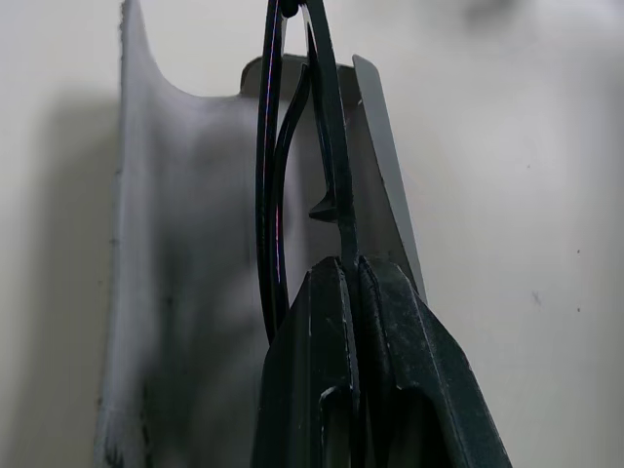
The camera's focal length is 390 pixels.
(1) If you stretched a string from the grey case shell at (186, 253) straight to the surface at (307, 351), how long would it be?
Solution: 7.8 cm
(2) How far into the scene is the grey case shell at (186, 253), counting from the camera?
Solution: 12.6 cm
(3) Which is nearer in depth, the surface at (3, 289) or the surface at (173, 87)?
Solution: the surface at (3, 289)
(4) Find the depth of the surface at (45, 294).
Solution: 11.5 cm
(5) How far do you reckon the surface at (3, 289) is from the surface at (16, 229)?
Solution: 2.0 cm
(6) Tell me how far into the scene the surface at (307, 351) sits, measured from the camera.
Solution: 6.1 cm
